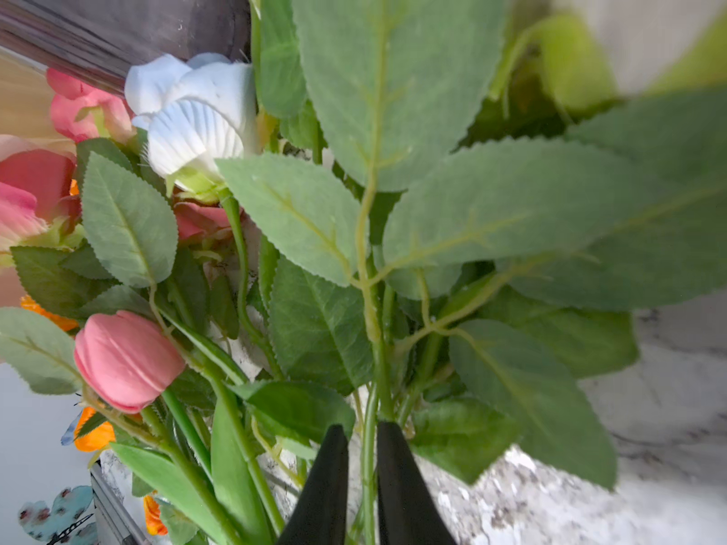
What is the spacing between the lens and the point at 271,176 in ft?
0.278

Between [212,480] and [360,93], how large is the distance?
0.162 meters

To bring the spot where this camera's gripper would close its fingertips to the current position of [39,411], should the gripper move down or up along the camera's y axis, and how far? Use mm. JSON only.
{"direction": "down", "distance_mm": 168}

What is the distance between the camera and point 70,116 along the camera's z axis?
0.166 metres

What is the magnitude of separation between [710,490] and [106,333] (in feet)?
0.673

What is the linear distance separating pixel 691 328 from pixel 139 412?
208mm

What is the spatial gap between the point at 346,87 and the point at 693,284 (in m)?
0.079

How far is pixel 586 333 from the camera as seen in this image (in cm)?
7.9

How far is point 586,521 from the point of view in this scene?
101mm

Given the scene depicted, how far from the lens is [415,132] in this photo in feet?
0.220

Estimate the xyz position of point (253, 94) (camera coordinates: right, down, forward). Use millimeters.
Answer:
(-46, -69, 125)

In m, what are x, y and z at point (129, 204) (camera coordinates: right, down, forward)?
(-0.112, -0.030, 0.142)

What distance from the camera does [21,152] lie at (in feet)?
0.526

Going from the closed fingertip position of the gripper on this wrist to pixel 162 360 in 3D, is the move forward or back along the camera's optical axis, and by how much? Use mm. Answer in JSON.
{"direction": "forward", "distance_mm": 40}

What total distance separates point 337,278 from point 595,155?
64 mm

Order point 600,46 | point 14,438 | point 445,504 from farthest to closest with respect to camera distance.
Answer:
1. point 14,438
2. point 445,504
3. point 600,46

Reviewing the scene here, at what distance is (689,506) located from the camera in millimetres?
87

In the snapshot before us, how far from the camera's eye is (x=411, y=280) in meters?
0.090

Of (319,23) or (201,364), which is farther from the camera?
(201,364)

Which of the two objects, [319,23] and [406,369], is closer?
[319,23]

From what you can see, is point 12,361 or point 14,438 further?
point 14,438

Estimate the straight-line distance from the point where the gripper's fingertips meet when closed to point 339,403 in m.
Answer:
0.020

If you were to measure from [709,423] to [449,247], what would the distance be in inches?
3.23

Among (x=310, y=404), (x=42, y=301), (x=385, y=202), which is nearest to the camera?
(x=385, y=202)

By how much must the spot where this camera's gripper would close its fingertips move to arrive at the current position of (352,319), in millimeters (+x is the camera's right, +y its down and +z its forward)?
(-2, -34, 16)

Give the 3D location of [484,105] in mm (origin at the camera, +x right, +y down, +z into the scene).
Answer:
(26, -33, 65)

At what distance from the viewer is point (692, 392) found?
0.085 m
